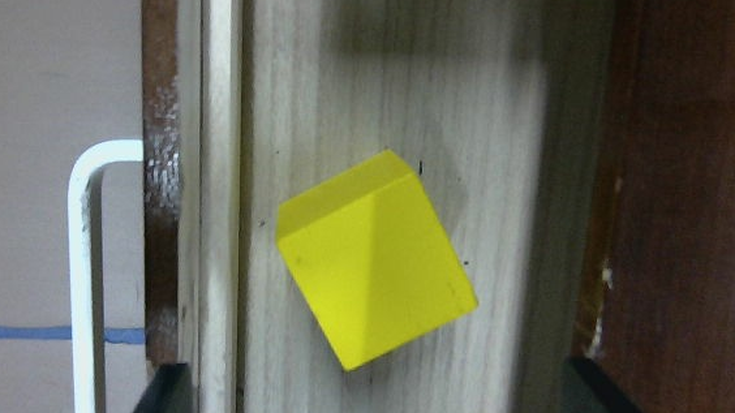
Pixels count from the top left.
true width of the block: 5.1 centimetres.
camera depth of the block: 20.0 centimetres.
